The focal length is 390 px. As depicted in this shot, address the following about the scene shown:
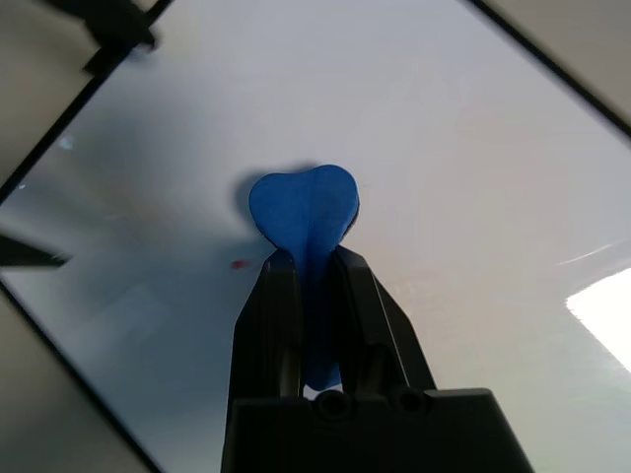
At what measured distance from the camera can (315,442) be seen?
6.3 centimetres

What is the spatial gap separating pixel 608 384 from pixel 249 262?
168 mm

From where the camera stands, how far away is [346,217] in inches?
5.53

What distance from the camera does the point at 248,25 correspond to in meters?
0.180

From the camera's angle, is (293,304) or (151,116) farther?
(151,116)

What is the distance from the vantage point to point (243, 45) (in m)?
0.180

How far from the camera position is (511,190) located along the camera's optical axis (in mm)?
170

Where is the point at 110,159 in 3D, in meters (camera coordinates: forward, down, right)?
(0.185, -0.037, -0.096)

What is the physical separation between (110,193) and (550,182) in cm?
20.2

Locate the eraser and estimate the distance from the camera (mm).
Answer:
[301, 206], 141 mm

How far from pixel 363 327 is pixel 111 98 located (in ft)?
0.547

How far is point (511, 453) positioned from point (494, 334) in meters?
0.121

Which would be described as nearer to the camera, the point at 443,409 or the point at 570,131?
the point at 443,409

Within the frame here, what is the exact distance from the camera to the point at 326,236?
13.7 cm

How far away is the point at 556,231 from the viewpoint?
0.169 metres

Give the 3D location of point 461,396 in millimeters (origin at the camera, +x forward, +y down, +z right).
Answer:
(71, 29, 28)

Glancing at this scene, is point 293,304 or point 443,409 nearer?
point 443,409

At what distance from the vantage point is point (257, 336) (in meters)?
0.089
